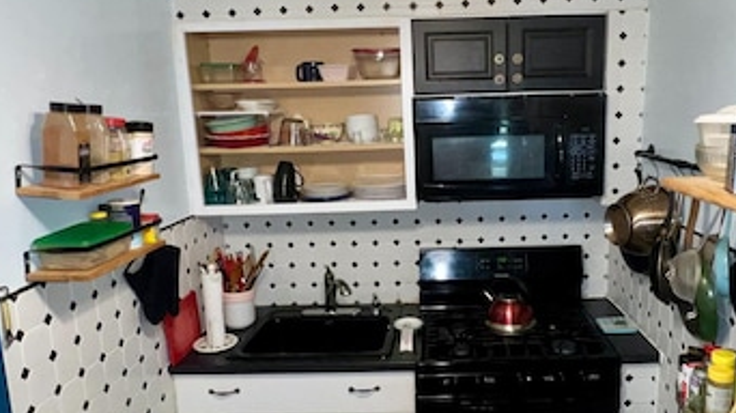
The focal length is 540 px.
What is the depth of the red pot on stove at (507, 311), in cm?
215.6
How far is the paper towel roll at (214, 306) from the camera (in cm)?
209.8
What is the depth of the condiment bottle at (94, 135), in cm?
136.0
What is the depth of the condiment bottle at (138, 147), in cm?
156.2
